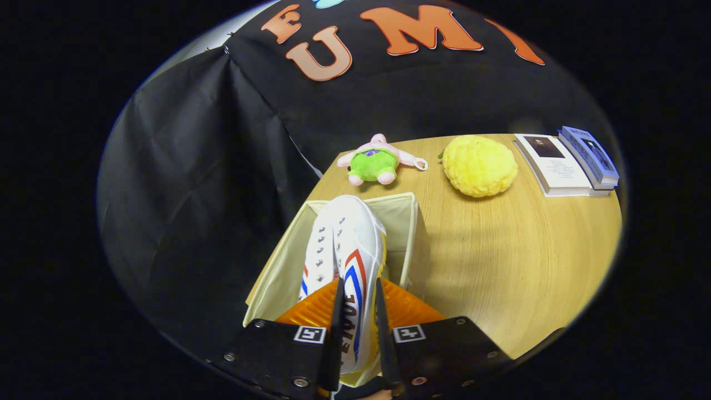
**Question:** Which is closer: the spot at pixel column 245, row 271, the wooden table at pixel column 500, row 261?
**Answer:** the wooden table at pixel column 500, row 261

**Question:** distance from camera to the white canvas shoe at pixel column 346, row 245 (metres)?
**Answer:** 0.160 m

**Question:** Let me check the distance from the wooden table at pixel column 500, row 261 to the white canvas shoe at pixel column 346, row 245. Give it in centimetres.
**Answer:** 27.3 cm

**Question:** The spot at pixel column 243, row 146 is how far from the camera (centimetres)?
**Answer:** 72.5 cm

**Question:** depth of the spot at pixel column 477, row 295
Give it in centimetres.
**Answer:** 21.7 cm

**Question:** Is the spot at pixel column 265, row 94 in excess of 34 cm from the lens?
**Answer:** yep

